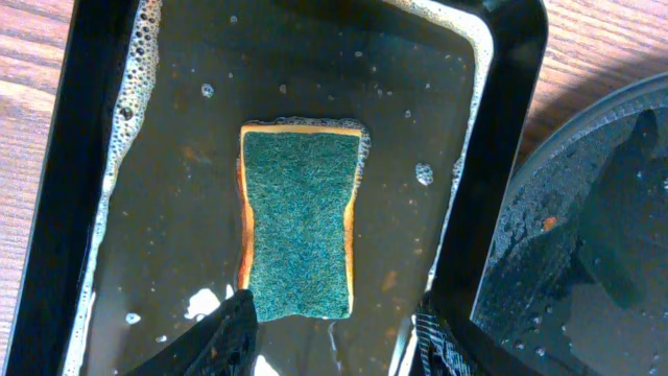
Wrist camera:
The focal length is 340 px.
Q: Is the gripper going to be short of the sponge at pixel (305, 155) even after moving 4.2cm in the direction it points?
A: yes
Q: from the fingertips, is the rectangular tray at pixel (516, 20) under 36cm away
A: yes
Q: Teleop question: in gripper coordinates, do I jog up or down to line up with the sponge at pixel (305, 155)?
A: up
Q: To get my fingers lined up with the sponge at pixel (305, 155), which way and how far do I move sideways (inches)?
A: 0.5in left
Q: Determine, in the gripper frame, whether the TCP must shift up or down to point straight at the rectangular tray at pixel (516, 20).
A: up
